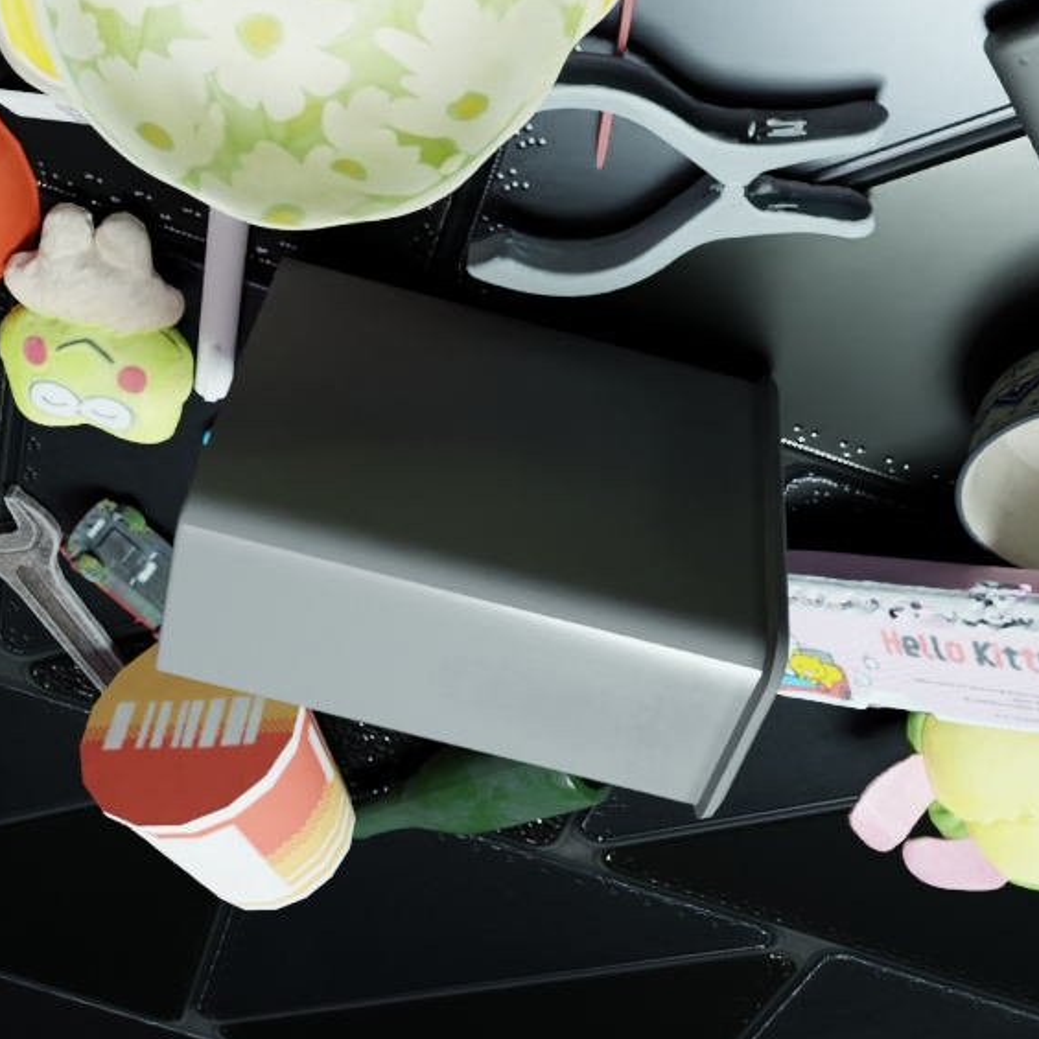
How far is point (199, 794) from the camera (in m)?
0.865
